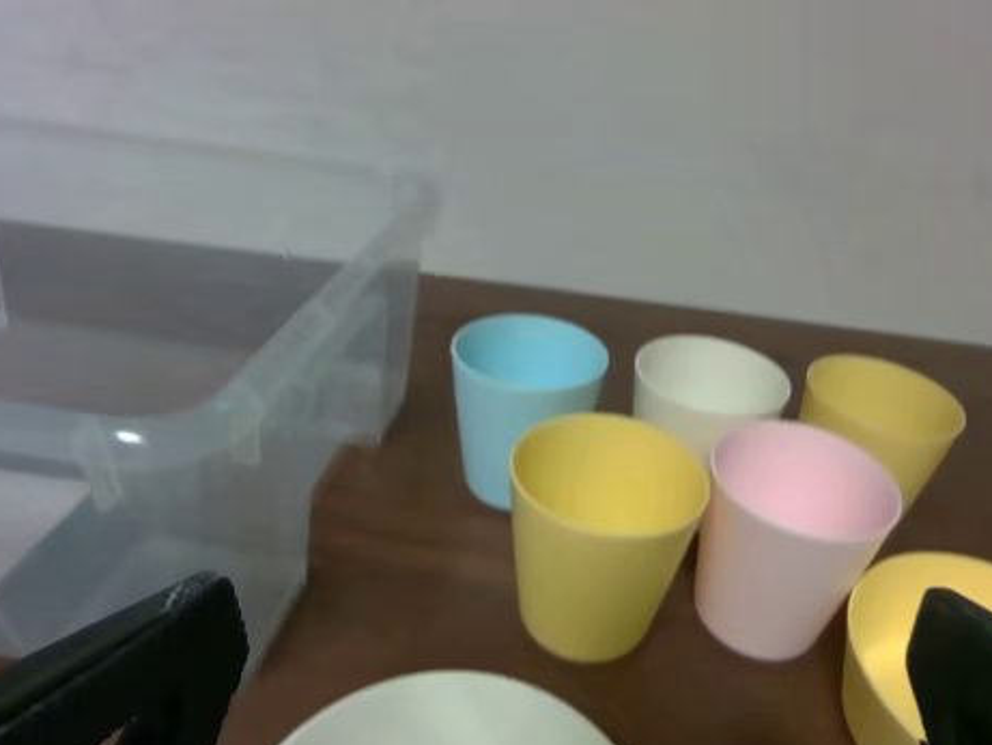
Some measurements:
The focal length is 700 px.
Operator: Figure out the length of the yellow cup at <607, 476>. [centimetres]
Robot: 10 cm
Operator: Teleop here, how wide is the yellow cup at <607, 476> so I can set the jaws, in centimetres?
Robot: 6 cm
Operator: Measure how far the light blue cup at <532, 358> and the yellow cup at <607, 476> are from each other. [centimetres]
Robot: 10 cm
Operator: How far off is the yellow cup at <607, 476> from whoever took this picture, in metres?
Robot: 0.30 m
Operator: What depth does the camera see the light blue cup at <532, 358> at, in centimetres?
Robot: 37 cm
